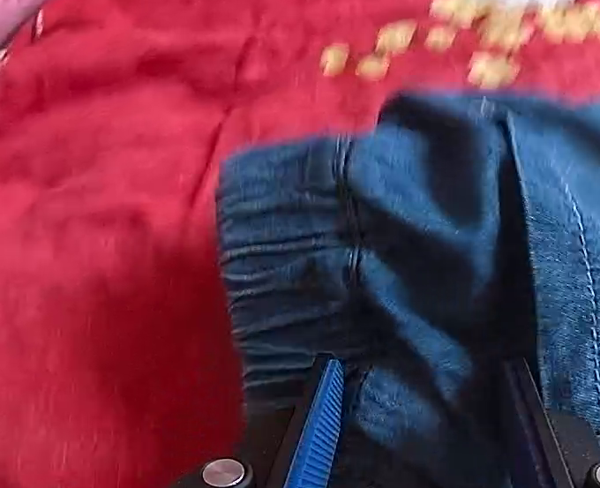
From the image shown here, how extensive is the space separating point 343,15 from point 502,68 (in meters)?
0.094

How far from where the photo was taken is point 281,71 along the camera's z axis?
262 millimetres

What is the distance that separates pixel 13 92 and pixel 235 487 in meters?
0.300

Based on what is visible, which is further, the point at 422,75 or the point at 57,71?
the point at 57,71

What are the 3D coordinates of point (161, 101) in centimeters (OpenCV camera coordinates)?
(-7.4, -7.3, 27.0)

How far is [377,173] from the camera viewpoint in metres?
0.130

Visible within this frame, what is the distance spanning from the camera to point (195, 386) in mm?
165

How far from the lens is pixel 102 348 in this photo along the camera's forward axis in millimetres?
178

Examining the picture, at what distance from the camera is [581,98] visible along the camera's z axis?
209 mm

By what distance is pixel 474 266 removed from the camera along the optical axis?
11.6 centimetres

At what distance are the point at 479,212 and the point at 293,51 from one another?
179 millimetres

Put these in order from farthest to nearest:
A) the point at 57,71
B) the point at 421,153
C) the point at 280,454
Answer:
1. the point at 57,71
2. the point at 421,153
3. the point at 280,454

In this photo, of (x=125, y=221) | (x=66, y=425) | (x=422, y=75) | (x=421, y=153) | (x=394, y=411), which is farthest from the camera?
(x=422, y=75)

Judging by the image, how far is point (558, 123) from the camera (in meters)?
0.169

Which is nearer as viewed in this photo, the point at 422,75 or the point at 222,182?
the point at 222,182

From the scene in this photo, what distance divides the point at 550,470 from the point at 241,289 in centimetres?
8.3

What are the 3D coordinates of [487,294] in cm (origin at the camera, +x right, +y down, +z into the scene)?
(4.1, 1.1, 11.5)

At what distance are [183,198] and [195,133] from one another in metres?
0.046

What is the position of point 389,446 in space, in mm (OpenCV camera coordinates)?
(18, 44, 112)

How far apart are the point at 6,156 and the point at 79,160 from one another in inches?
2.50

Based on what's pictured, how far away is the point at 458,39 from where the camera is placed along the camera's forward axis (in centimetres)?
24.7

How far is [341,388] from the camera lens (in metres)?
0.118

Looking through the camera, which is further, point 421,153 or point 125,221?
point 125,221
